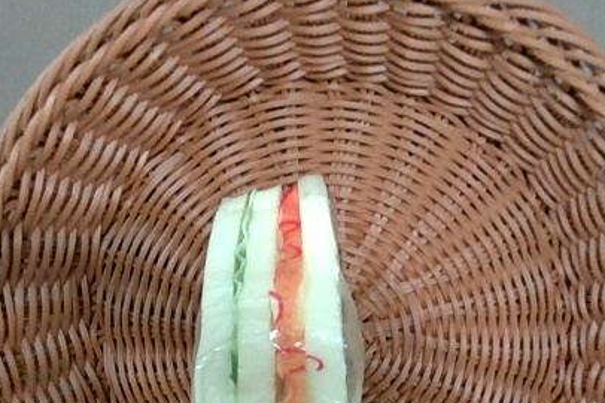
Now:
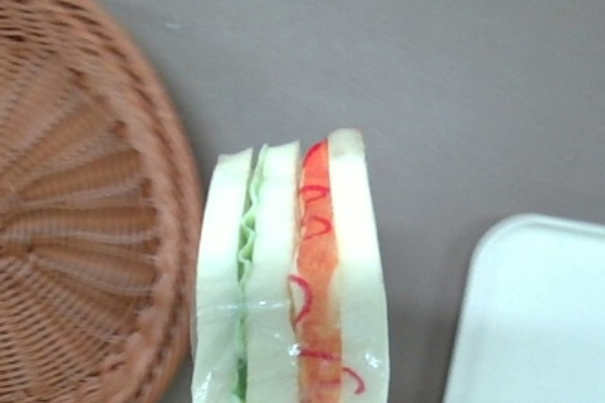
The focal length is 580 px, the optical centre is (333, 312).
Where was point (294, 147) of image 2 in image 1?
moved
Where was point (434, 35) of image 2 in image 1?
out of view
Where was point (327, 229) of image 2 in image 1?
moved
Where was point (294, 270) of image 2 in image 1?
moved
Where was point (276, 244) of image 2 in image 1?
moved
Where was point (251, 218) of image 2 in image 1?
moved
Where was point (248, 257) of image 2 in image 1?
moved
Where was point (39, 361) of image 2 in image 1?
out of view
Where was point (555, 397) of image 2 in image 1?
out of view
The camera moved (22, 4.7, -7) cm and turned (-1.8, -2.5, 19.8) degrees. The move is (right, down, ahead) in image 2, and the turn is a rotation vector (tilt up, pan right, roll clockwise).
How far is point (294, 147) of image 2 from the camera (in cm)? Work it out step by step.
Same point in image 1: it moved, so can't triangulate
Depth by eye ~ 19.0 cm
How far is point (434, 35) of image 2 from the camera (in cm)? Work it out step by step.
Same point in image 1: out of view, so can't triangulate
Depth by eye ~ 32.4 cm
